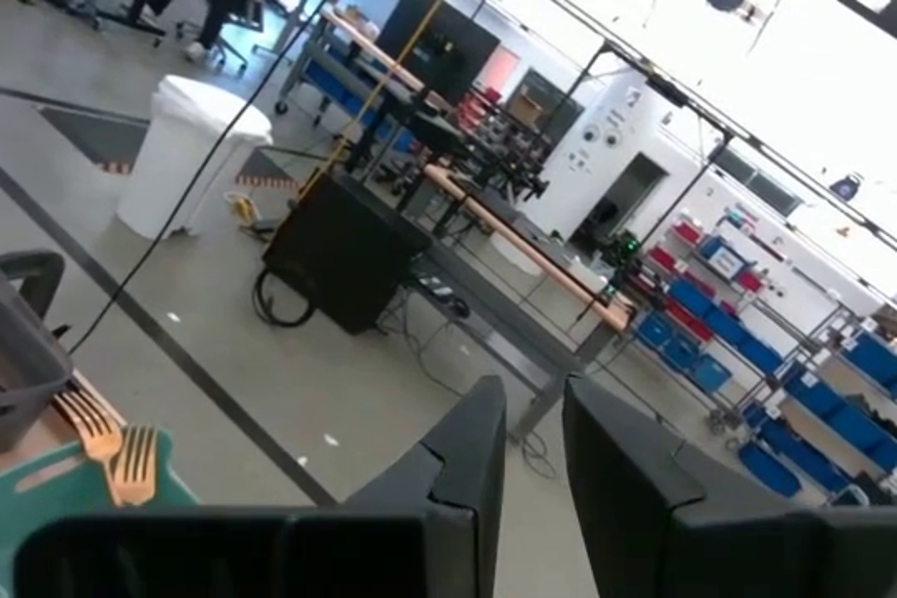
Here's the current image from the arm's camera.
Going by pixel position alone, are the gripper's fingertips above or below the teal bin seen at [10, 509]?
above

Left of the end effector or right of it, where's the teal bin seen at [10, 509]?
left

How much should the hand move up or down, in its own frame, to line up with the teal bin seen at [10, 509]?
down by 0.192 m

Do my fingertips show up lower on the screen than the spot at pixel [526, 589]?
no

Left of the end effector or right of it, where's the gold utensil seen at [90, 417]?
left

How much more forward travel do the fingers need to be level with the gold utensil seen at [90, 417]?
0.237 m

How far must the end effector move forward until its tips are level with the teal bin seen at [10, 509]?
0.180 m

